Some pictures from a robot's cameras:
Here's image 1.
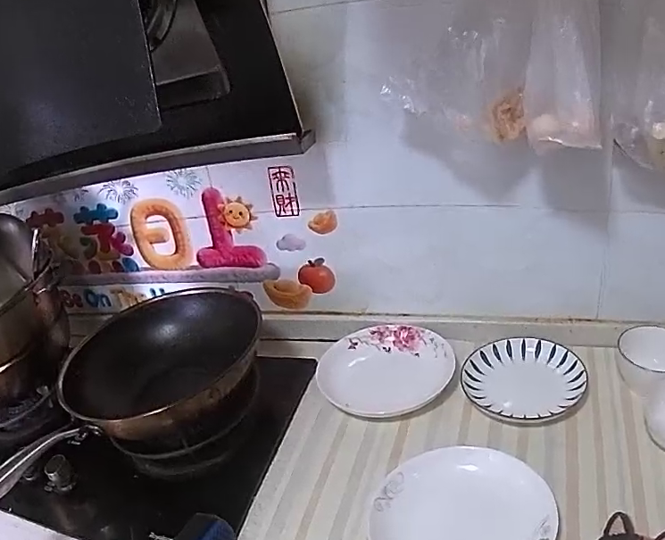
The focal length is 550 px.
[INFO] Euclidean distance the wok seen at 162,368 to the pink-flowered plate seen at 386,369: 344 mm
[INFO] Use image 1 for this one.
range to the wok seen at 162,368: 788 mm
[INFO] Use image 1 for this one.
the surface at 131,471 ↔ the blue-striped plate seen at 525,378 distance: 585 mm
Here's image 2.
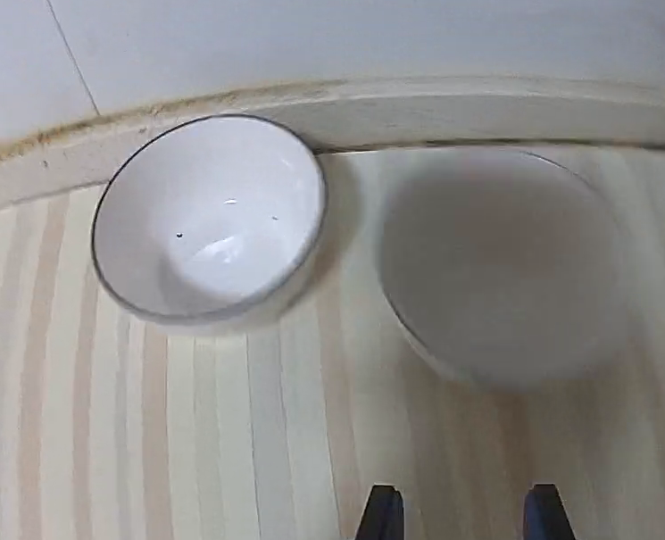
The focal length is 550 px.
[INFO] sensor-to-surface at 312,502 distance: 235 mm
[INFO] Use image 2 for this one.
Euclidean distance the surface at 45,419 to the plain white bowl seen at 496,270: 259 mm
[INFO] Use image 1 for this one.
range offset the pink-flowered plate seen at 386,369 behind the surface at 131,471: 111 mm
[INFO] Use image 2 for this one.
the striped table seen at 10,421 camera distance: 261 mm
